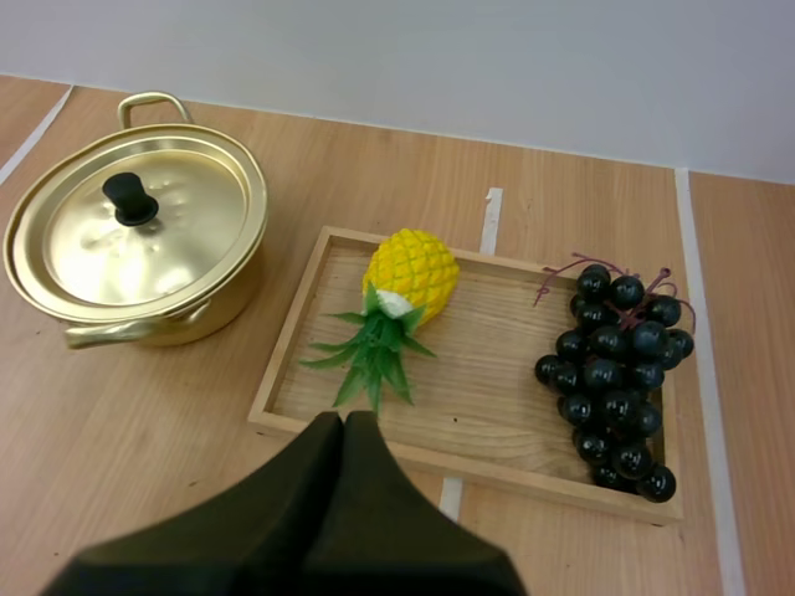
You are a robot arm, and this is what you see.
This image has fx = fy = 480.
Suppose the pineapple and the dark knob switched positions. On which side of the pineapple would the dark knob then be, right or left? Right
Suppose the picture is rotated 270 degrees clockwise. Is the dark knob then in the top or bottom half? Bottom
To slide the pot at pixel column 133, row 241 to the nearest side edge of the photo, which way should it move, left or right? Left
